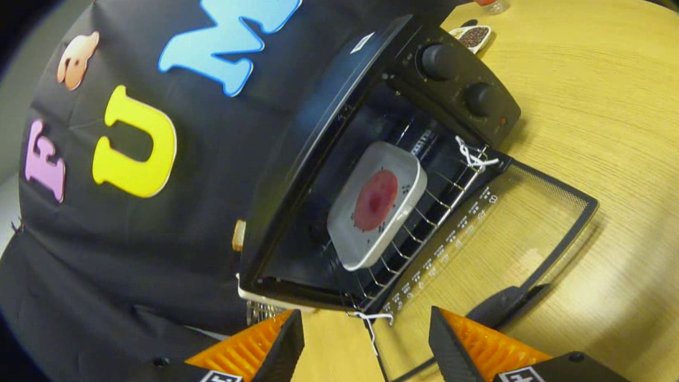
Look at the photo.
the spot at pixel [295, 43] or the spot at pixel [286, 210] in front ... spot at pixel [286, 210]
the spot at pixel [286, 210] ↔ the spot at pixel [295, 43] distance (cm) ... 59
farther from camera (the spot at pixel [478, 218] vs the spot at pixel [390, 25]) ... spot at pixel [478, 218]
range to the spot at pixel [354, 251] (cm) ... 28
